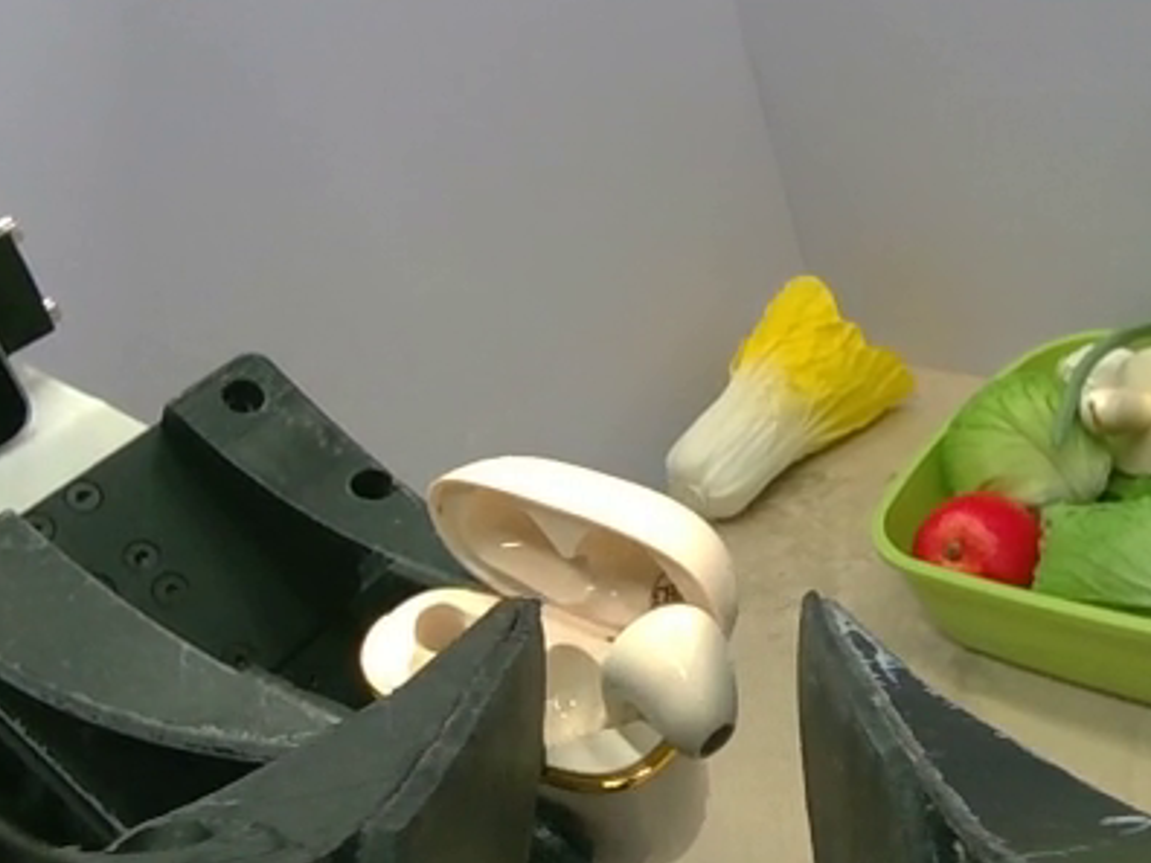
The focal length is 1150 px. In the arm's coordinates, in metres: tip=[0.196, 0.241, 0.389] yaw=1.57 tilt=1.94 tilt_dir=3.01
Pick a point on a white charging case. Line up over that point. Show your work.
White charging case: at (603, 547)
Where the gripper would land: (663, 622)
Gap right in the image ~ -0.006 m
Gap up in the image ~ 0.011 m
Image right, in the arm's axes = (cos(yaw), sin(yaw)) = (cos(1.57), sin(1.57)) = (0.001, 1.000)
Image up, in the arm's axes = (-sin(yaw), cos(yaw)) = (-1.000, 0.001)
Move = gap right * image right + gap up * image up = -0.006 * (0.001, 1.000) + 0.011 * (-1.000, 0.001) = (-0.011, -0.006) m
Goal = tip + move = (0.196, 0.241) + (-0.011, -0.006) = (0.185, 0.235) m
Distance to move = sqrt((-0.011)**2 + (-0.006)**2) = 0.013 m
Lined up already (within 0.02 m)? 0.013 < 0.02, so yes
